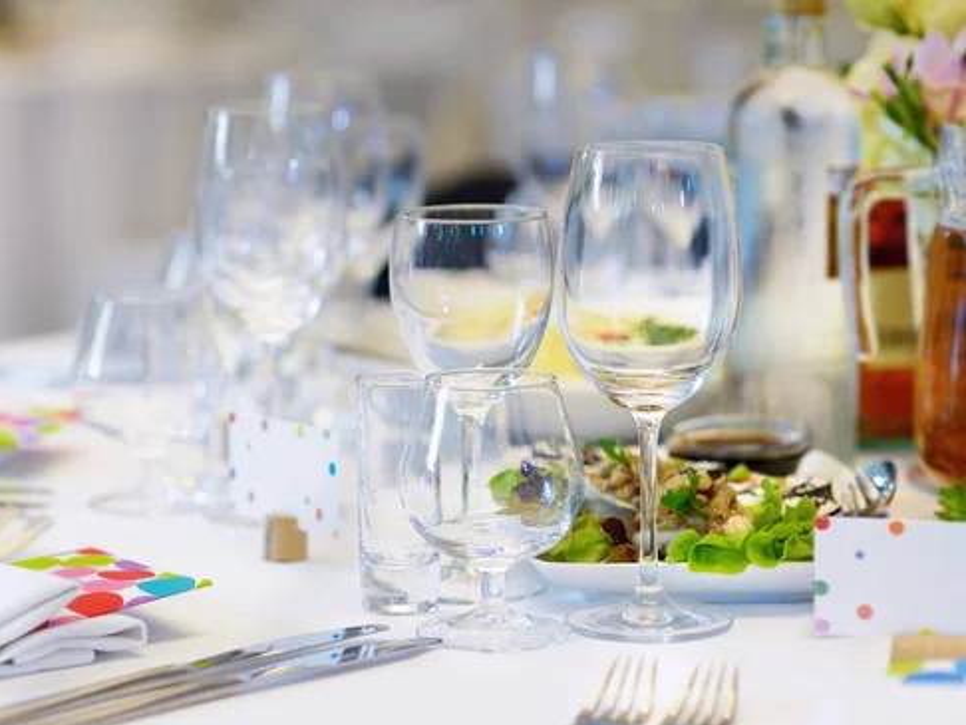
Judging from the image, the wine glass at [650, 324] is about 21 centimetres long.
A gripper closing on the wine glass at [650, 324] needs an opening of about 7 centimetres.
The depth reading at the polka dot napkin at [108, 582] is 119 centimetres.
